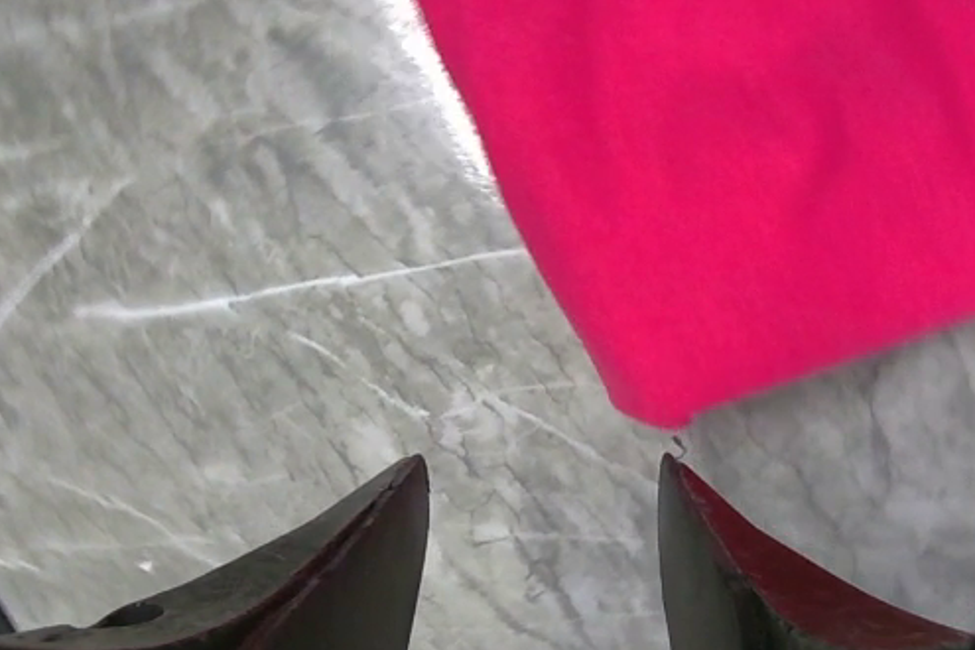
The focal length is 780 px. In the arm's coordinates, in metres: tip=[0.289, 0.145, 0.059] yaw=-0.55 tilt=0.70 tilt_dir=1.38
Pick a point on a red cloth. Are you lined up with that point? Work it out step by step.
Red cloth: pixel (794, 140)
Spot straight below the gripper: (602, 412)
Gap right in the image ≈ 0.043 m
Gap up in the image ≈ 0.064 m
Image right, in the arm's axes = (cos(yaw), sin(yaw)) = (cos(-0.55), sin(-0.55)) = (0.853, -0.523)
Image up, in the arm's axes = (-sin(yaw), cos(yaw)) = (0.523, 0.853)
Move = gap right × image right + gap up × image up = 0.043 × (0.853, -0.523) + 0.064 × (0.523, 0.853) = (0.070, 0.032) m
New position = tip + move = (0.289, 0.145) + (0.070, 0.032) = (0.359, 0.177) m
Distance to move = √(0.070² + 0.032²) = 0.077 m
Lined up (within 0.02 m)? 0.077 ≥ 0.02, so no
